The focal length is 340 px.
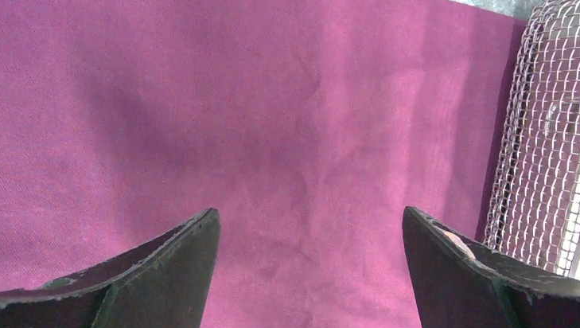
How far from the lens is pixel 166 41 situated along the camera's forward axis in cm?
15.1

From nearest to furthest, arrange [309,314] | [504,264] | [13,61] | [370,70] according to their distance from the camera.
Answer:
[504,264]
[13,61]
[370,70]
[309,314]

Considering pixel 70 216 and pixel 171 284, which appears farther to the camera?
pixel 70 216

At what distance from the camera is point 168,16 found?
149 mm

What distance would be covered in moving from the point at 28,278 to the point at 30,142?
0.060 metres

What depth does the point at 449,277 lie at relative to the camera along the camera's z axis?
0.094 meters

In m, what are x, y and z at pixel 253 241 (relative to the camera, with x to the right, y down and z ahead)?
(-0.019, 0.041, 0.180)

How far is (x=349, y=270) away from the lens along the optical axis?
0.659 feet

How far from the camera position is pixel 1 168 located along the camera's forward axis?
0.144 metres

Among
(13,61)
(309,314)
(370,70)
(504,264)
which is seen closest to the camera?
(504,264)

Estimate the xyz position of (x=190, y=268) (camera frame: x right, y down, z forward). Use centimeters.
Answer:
(-3.2, 3.4, 11.4)

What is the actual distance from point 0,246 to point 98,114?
68 millimetres

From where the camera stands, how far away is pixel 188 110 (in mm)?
158

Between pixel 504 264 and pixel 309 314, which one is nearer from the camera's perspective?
pixel 504 264

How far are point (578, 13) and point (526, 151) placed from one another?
2.88 inches

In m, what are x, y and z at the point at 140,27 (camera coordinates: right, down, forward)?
(-0.061, -0.056, 0.147)

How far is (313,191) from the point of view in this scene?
0.184 meters

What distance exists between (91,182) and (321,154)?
0.351 ft

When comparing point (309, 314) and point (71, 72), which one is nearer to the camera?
point (71, 72)

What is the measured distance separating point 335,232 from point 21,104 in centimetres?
15.3

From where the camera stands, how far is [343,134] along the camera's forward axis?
0.182 m

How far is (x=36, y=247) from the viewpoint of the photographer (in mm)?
153

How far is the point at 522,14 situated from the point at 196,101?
0.650 ft
